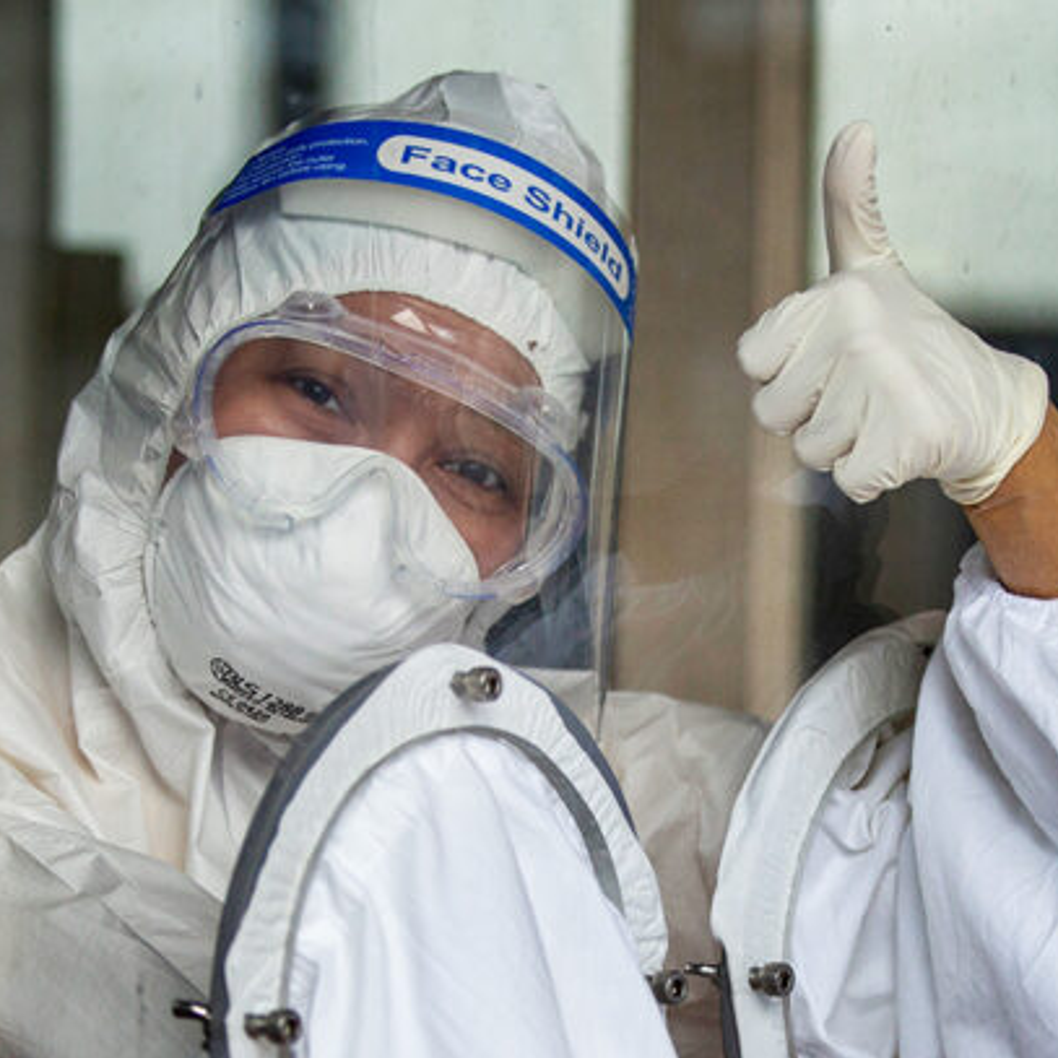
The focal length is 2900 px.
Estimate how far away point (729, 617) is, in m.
1.284
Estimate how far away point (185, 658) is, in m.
1.154
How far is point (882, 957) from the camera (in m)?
1.187
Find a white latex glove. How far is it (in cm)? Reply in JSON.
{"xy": [885, 362], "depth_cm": 109.2}
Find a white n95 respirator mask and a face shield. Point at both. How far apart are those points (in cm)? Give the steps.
White n95 respirator mask: pixel (300, 578), depth ≈ 111.2 cm
Face shield: pixel (443, 362), depth ≈ 116.6 cm
Difference across the image ≈ 10.1 cm
Depth difference = 116.6 - 111.2 = 5.4 cm
Total distance = √(difference across the image² + depth difference²) = √(10.1² + 5.4²) = 11.5 cm
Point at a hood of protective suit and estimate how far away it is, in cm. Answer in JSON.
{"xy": [144, 440], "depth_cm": 118.6}
